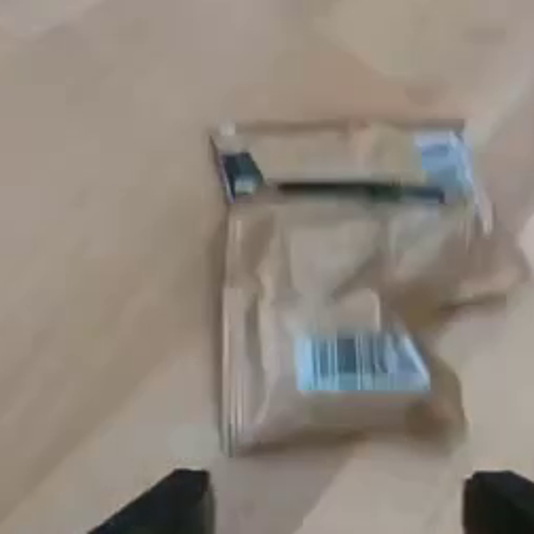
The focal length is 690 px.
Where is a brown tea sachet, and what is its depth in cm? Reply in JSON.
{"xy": [365, 244], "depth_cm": 17.3}
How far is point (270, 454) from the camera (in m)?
0.14
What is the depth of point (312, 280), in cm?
16.4
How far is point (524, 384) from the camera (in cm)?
16.6
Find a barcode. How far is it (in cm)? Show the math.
Position in the image: (346, 361)
Opposite edges: (297, 362), (422, 362)
Span in the image = 422 - 297 = 125 px
Real span ≈ 2.9 cm
Distance = focal length · real span / span in the image = 690 · 2.9 / 125 = 16.0 cm
